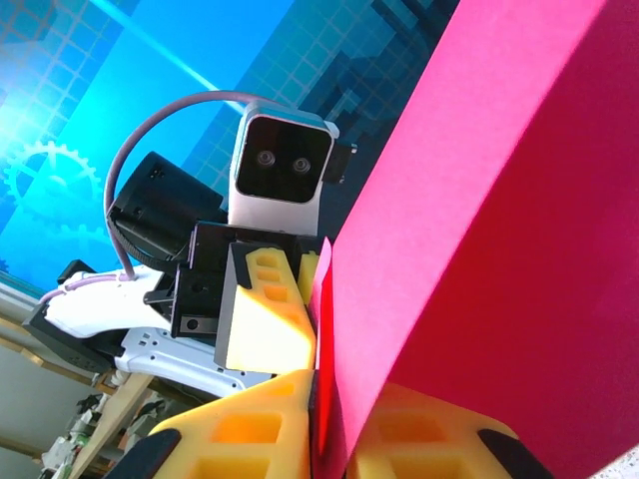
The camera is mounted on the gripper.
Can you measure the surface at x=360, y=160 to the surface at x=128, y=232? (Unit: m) I'd say 0.586m.
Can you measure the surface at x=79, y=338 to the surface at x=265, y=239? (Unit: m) I'd say 0.366m.
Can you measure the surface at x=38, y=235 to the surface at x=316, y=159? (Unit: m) I'd say 0.779m.
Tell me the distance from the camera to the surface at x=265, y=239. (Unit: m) Looks like 0.204m.
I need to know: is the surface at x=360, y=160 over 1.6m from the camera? no
